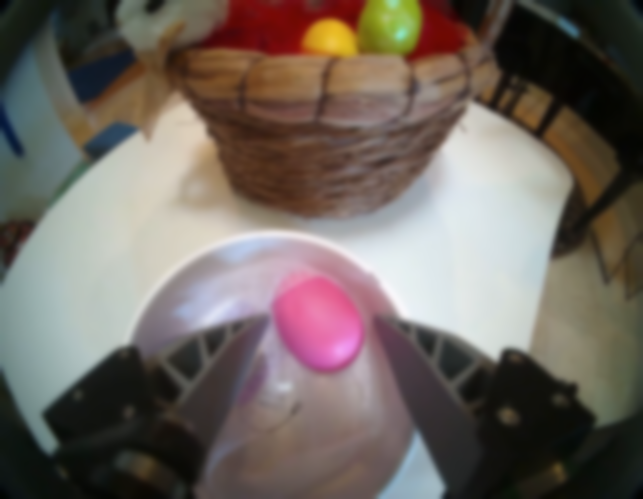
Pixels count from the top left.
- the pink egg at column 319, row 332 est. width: 4.3 cm
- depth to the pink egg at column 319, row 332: 11.7 cm
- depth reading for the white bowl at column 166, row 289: 12.1 cm
